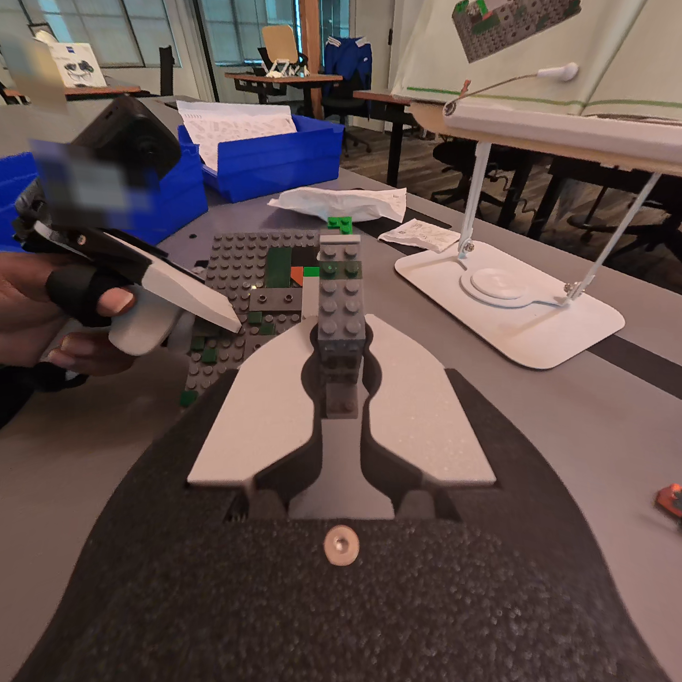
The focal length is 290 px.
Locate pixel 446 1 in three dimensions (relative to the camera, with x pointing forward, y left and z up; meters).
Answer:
(0.275, -0.099, 0.321)

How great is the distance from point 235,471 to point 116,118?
0.240 metres

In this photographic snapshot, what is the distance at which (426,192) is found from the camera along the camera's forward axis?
274.7 centimetres

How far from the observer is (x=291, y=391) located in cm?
8.6

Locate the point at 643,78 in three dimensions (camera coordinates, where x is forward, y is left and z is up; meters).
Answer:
(0.194, -0.201, 0.175)

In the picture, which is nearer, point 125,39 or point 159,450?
point 159,450

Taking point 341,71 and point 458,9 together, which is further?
point 341,71

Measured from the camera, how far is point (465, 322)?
12.18 inches

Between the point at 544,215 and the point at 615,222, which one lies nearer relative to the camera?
the point at 544,215

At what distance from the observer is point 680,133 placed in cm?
18.0

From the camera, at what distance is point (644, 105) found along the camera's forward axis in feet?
0.635

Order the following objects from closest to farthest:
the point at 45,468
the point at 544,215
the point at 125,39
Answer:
the point at 45,468, the point at 544,215, the point at 125,39

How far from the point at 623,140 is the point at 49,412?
1.539ft

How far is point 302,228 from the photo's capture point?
0.489 m

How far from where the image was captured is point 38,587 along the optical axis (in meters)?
0.158

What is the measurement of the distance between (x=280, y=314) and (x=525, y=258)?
1.311 ft

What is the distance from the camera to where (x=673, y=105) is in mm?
185

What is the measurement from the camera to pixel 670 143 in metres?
0.185

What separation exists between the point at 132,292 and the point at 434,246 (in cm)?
37.7

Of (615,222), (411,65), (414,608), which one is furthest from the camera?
(615,222)

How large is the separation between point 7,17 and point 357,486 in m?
7.565

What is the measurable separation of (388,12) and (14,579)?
606.8 cm

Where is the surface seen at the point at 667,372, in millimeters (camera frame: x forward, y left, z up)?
(268, -297, -28)
